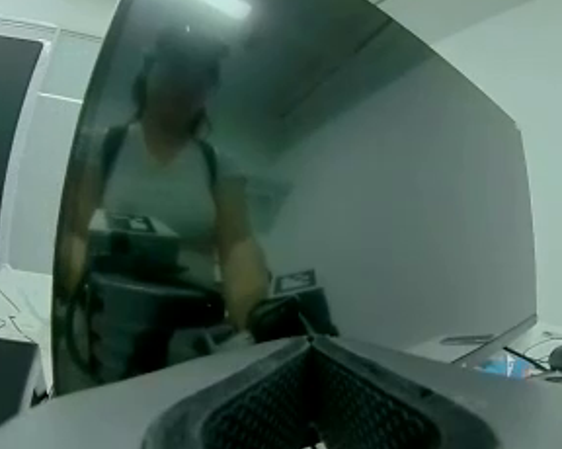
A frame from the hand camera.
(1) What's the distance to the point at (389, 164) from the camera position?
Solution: approximately 22.5 centimetres
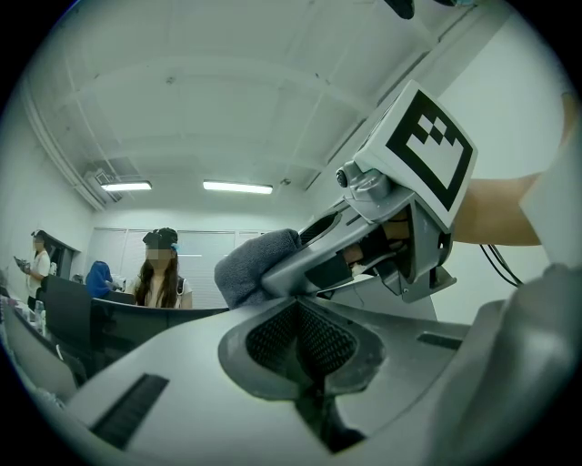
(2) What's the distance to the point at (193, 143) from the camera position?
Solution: approximately 184.1 centimetres
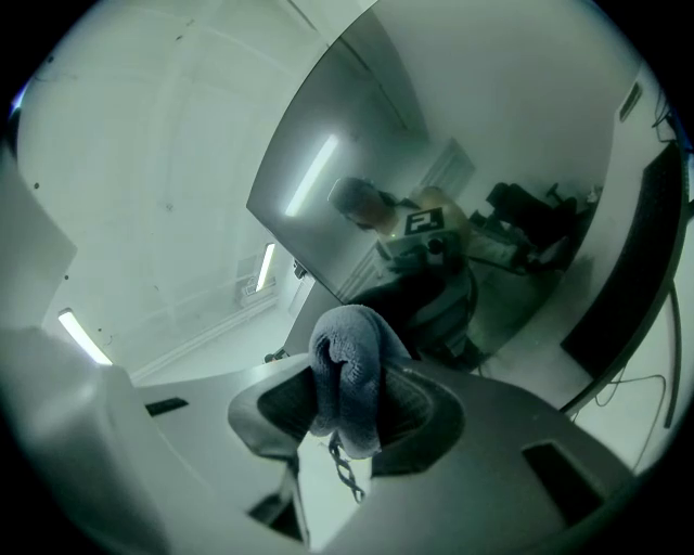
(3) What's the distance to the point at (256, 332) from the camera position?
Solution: approximately 344.8 centimetres
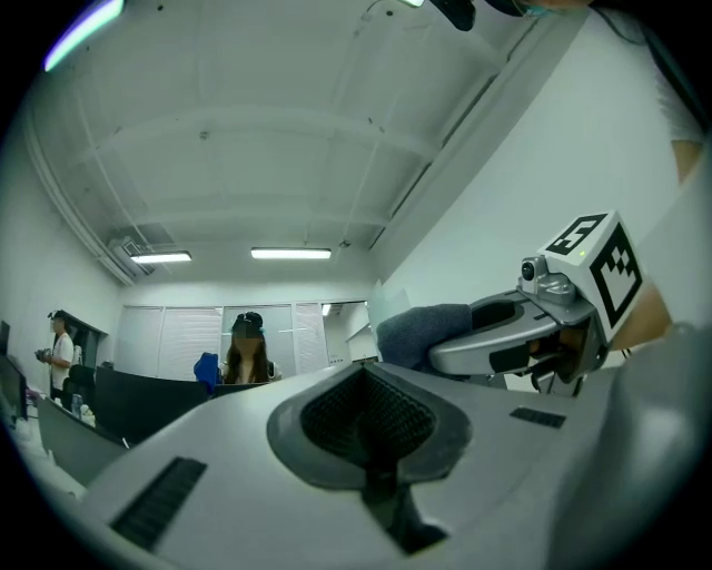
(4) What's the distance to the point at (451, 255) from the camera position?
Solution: approximately 174.9 centimetres
